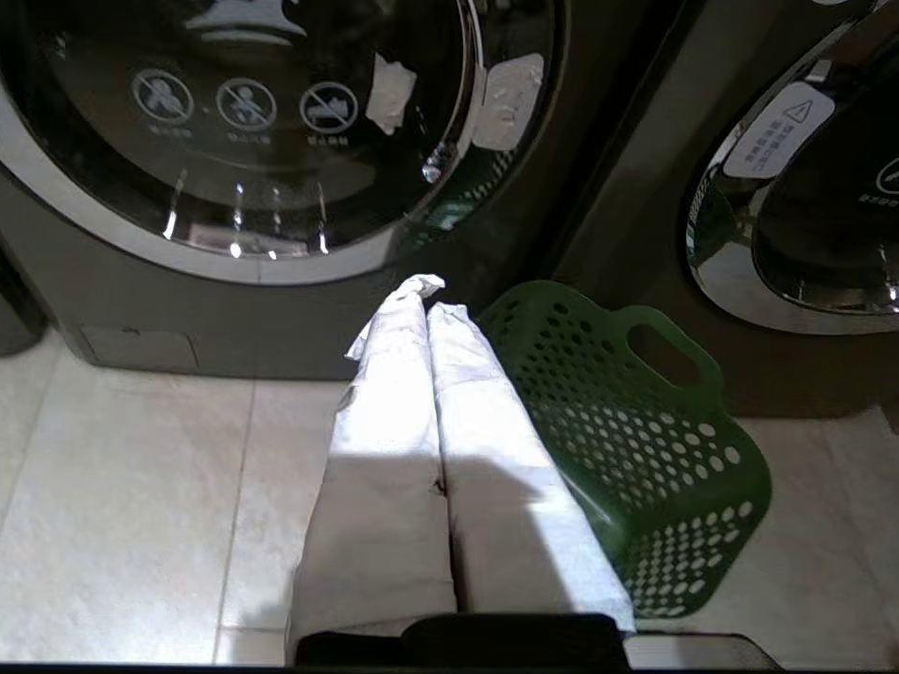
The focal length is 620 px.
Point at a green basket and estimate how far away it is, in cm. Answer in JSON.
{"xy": [659, 461], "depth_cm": 83.2}
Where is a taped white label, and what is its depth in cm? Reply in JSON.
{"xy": [789, 119], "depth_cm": 53.1}
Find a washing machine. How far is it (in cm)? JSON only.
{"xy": [772, 220], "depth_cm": 64.2}
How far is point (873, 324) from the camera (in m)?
0.781
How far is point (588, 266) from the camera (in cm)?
76.6
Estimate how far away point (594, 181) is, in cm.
67.2
